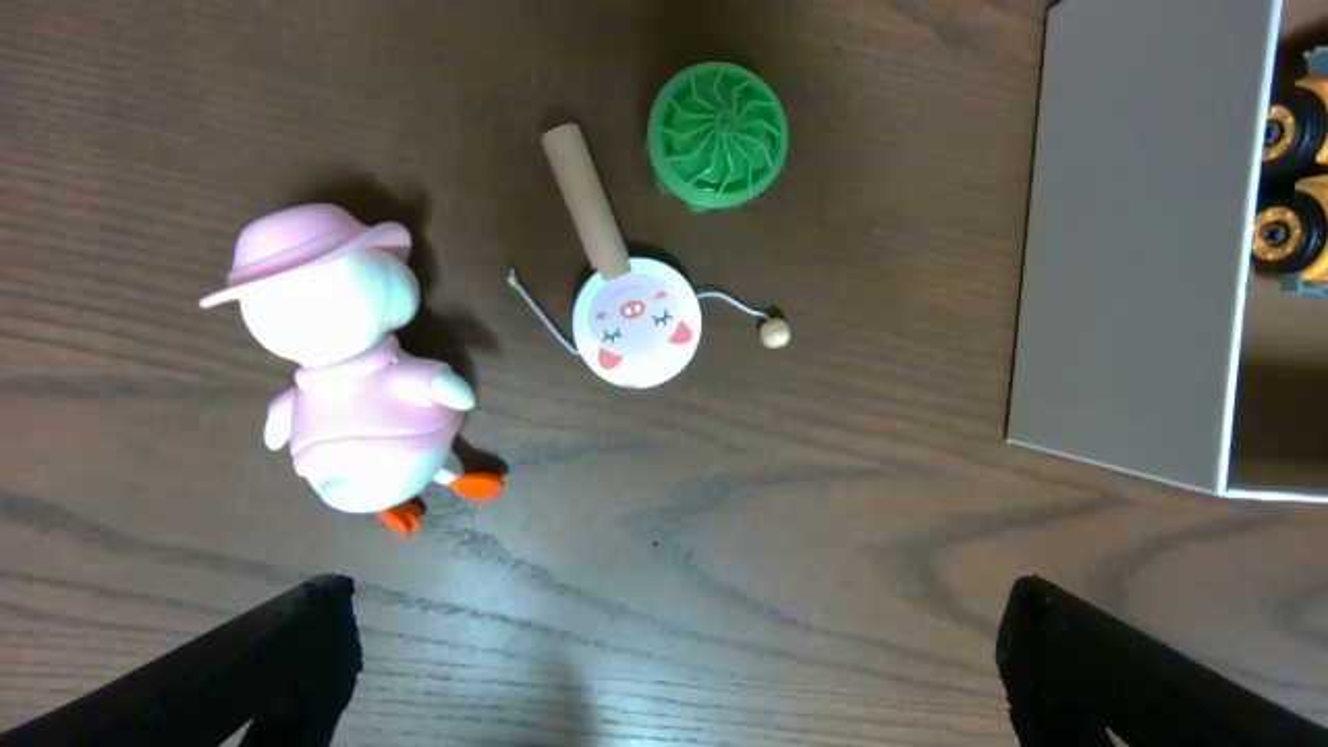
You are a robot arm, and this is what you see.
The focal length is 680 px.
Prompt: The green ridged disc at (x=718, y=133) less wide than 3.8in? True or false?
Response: true

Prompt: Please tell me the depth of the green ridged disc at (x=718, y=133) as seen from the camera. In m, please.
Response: 0.24m

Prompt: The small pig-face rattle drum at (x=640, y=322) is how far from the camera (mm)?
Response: 258mm

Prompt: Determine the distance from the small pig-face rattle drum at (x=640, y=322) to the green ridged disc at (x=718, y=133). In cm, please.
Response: 7cm

